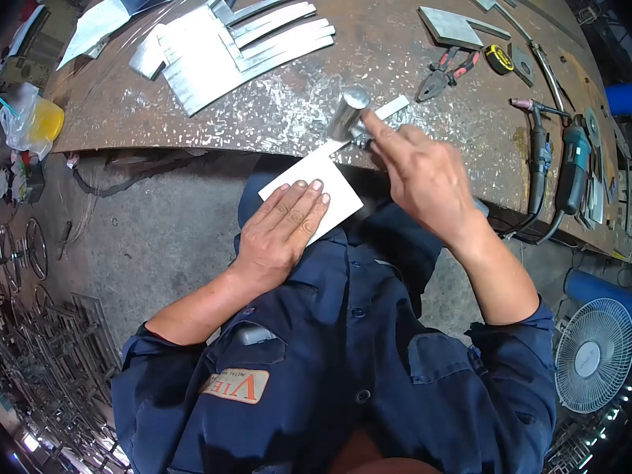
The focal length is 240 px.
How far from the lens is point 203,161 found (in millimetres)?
931

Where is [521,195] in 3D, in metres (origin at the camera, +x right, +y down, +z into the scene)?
(0.372, -0.075, 0.319)

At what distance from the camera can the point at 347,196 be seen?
12.00 inches

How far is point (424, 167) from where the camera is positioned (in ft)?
0.623

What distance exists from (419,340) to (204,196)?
0.988m

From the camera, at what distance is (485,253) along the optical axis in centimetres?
21.3

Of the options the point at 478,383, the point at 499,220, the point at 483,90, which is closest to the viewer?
the point at 478,383

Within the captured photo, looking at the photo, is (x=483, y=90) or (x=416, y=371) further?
(x=483, y=90)

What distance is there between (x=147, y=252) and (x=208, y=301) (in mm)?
982

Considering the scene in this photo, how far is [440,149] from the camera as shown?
0.192 m

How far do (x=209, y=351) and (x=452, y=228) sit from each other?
30.0cm

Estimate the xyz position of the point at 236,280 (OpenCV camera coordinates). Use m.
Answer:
(-0.107, 0.058, 0.313)

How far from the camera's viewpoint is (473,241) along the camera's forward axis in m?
0.214

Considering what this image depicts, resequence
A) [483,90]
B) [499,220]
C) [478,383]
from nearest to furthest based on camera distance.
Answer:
[478,383], [483,90], [499,220]

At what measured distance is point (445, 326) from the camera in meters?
1.080

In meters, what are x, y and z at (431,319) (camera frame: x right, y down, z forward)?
(0.581, 0.418, 1.077)

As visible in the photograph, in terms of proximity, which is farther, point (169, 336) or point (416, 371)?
point (169, 336)

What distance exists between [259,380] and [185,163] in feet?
3.291

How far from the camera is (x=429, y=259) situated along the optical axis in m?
0.518

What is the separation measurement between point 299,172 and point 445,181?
0.175m

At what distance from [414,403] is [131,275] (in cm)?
139.9

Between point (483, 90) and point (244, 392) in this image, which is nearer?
point (244, 392)

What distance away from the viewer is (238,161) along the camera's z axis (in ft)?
3.083
